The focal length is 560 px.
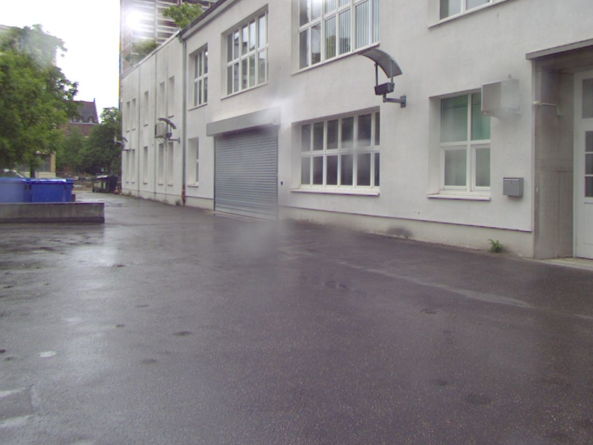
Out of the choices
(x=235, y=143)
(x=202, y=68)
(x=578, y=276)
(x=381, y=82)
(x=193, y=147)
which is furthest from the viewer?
(x=193, y=147)

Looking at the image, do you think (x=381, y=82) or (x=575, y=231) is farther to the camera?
(x=381, y=82)

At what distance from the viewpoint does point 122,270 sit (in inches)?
350

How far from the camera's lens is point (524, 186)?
10.1 meters

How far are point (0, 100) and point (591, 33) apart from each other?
2152 cm

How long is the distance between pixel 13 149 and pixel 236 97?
31.9 ft

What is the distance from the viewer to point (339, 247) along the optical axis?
38.0 feet

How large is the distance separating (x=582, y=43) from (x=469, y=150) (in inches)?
129

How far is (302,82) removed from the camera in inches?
679

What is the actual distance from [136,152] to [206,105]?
1371 centimetres

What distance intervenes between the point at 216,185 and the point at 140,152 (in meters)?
14.3

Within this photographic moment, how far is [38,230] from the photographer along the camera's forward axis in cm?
1417

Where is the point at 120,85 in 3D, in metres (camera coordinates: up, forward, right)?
(10.14, 41.72, -13.52)

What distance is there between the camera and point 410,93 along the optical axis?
12755 mm

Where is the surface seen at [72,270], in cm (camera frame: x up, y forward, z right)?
(-73, 888, -360)

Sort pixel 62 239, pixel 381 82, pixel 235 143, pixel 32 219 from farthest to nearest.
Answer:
pixel 235 143
pixel 32 219
pixel 381 82
pixel 62 239

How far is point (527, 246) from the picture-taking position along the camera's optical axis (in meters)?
10.3

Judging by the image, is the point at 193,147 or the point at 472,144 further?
the point at 193,147

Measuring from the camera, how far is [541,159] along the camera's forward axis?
32.7 feet

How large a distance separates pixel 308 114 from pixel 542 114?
828cm

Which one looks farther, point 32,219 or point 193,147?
point 193,147

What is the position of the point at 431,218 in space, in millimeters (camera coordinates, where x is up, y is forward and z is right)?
(95, 12395, 2959)

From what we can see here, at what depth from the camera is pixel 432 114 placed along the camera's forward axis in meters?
12.3
